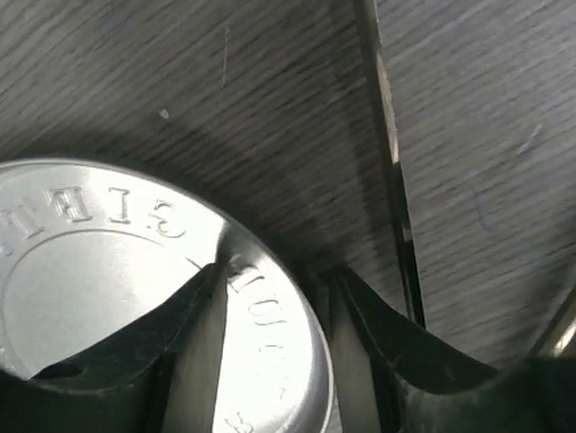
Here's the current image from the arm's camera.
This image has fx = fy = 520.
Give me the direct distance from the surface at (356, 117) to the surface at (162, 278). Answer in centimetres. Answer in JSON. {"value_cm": 7.3}
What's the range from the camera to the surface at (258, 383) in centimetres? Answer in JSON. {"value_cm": 16.9}
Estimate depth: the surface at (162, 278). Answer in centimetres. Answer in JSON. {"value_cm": 15.4}
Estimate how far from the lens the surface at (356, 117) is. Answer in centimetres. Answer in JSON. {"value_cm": 12.9}
